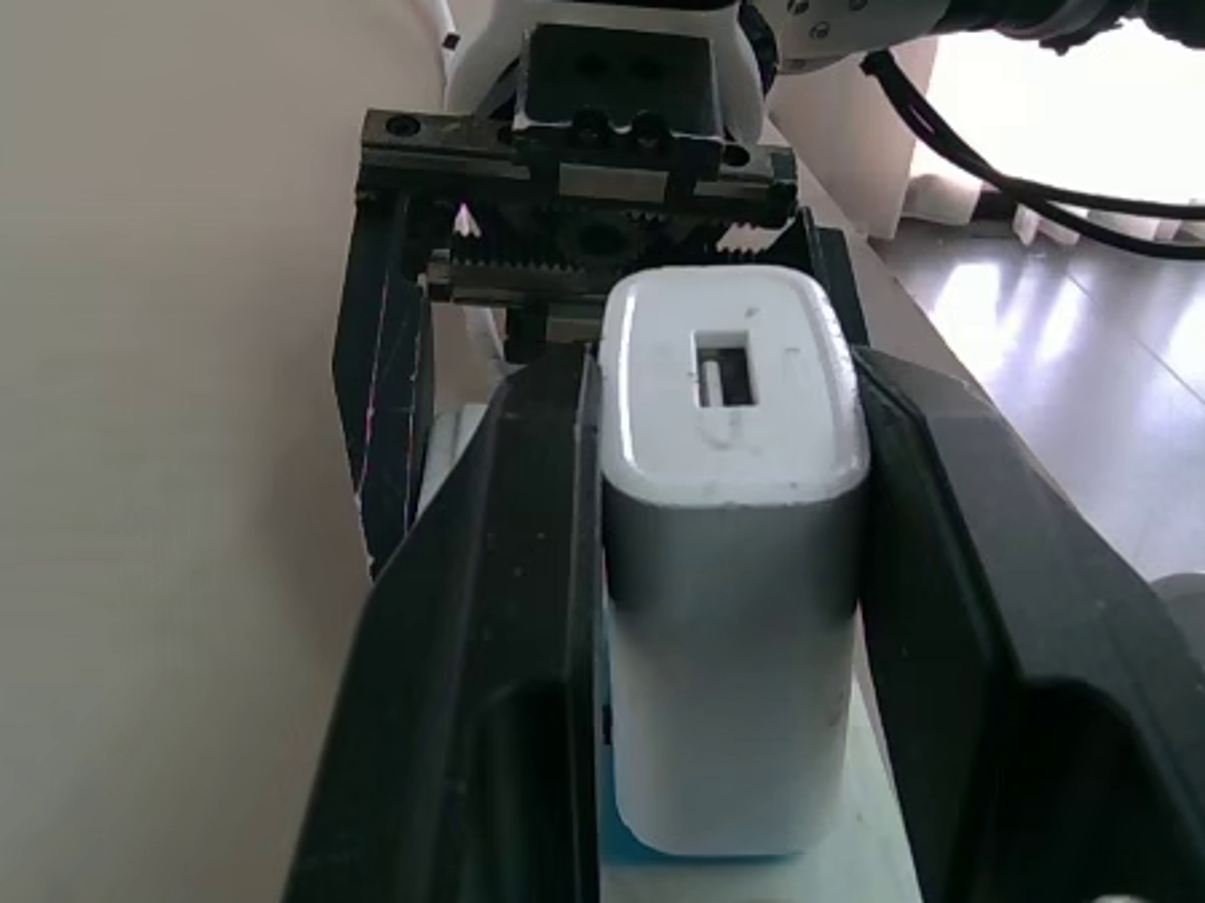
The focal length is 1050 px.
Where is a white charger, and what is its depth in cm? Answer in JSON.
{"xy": [729, 537], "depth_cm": 8.3}
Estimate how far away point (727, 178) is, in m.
0.18
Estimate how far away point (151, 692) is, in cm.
15.7
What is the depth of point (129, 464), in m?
0.20
